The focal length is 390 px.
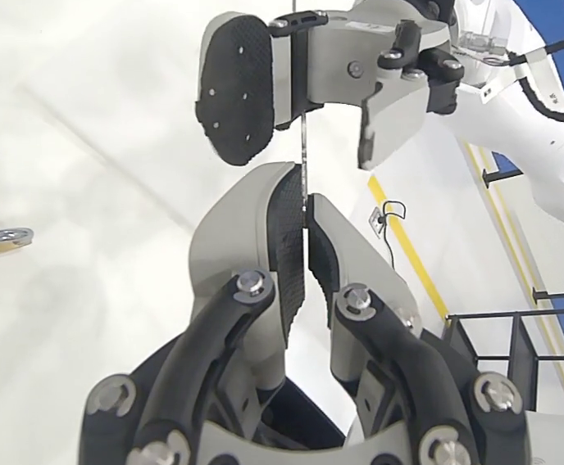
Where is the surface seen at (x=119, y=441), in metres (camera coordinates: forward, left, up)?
(0.070, 0.028, -0.035)

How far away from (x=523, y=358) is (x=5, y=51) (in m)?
2.39

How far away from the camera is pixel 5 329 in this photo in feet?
0.83

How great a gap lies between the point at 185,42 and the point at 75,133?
15.1cm

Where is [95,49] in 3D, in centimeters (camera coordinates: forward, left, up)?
(31.1, 14.9, 14.6)

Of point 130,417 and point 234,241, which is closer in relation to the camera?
point 130,417

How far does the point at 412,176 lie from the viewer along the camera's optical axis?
236.4cm

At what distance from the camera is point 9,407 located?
0.819 ft

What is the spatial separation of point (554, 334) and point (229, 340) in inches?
196.08

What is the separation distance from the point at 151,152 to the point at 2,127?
10.6 cm

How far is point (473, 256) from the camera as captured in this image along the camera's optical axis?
9.460 ft

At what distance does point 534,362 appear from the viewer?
6.891 feet

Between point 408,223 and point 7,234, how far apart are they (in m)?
2.21

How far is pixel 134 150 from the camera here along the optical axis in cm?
32.8

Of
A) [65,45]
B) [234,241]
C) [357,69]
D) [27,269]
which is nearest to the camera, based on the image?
[234,241]

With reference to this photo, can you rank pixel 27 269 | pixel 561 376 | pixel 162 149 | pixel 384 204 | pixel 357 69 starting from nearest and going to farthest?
1. pixel 357 69
2. pixel 27 269
3. pixel 162 149
4. pixel 384 204
5. pixel 561 376

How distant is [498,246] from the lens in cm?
339.0

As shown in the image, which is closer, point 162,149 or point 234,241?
point 234,241

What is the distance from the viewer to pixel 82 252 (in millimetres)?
291

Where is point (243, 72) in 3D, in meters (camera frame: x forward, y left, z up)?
(0.154, 0.015, 0.064)

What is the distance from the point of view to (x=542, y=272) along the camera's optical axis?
3.81 metres

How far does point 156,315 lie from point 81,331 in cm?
5.7
